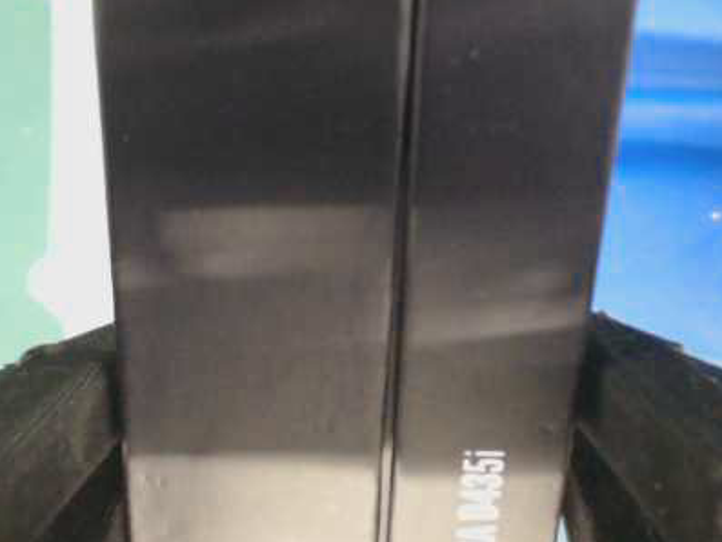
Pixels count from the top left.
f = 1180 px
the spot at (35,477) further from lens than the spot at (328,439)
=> no
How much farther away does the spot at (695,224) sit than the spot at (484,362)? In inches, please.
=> about 10.3 inches
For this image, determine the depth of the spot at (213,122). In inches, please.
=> about 4.3 inches
